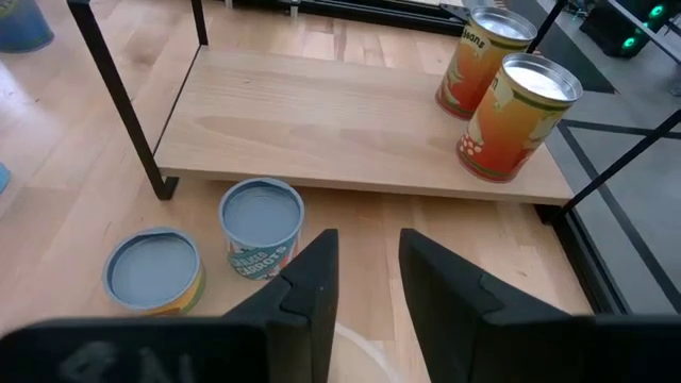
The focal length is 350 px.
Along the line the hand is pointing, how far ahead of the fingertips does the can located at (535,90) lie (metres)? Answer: 0.19 metres
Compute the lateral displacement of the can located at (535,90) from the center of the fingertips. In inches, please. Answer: Right: 6 inches
